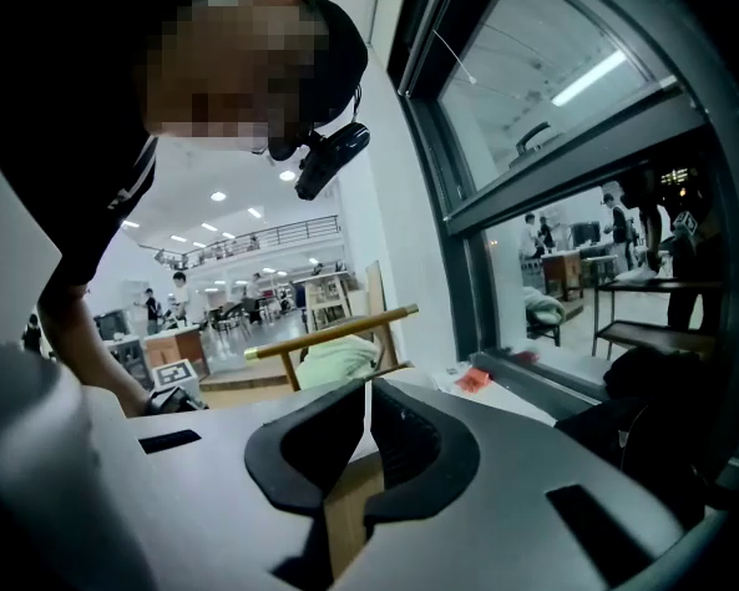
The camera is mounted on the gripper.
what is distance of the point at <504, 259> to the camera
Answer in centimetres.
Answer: ~83.3 cm
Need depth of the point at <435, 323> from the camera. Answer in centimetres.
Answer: ~81.4 cm
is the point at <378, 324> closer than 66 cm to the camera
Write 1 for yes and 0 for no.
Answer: 1
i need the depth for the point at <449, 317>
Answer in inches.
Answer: ~32.3 in
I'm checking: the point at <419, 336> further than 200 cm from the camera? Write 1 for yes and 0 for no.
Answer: 0
